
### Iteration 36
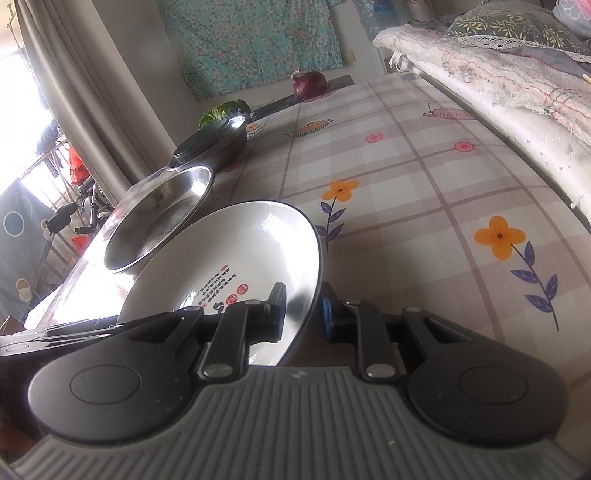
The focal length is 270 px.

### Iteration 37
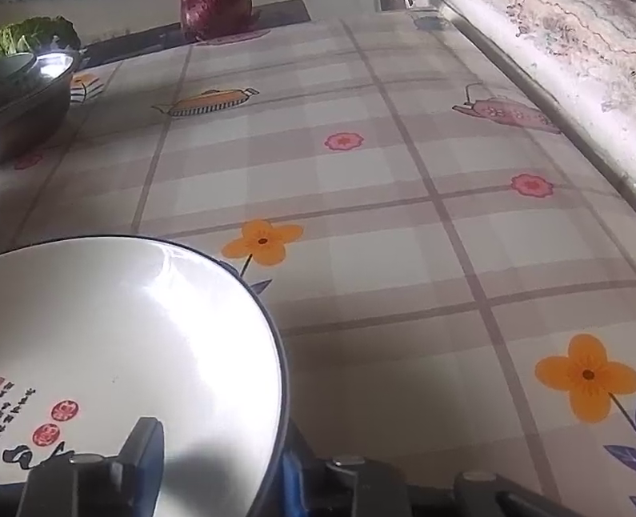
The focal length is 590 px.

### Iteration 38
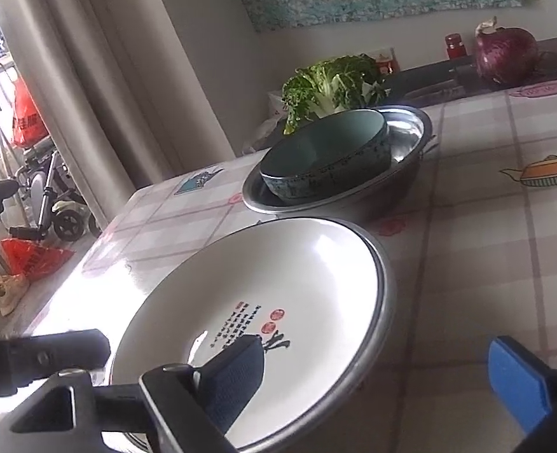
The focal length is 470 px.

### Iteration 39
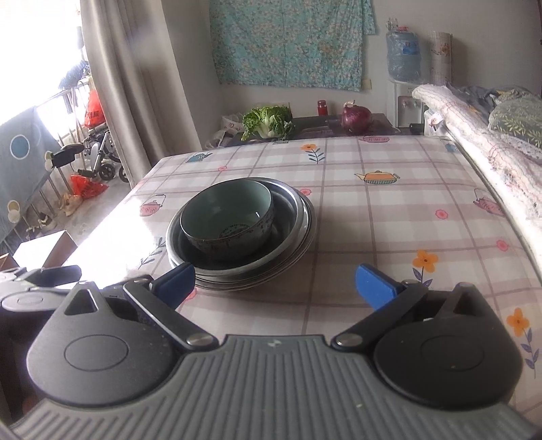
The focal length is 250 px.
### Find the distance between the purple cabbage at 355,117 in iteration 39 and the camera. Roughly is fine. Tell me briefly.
67 cm from the camera.

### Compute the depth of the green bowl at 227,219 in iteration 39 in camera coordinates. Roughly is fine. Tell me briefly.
Depth: 34 cm.

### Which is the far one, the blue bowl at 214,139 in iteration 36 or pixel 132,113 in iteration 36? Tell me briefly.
Pixel 132,113 in iteration 36, by depth.

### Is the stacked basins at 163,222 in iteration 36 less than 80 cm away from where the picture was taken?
yes

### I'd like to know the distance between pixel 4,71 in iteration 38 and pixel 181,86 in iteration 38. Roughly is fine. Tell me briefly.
Somewhere around 149 cm.

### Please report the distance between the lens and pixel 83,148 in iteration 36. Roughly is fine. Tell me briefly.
Close to 130 cm.

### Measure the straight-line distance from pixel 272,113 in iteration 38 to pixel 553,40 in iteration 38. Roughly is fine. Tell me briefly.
Around 152 cm.

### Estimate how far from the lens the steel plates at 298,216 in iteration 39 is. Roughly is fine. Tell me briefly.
Depth: 28 cm.

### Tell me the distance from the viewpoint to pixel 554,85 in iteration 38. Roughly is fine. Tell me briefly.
45 cm.

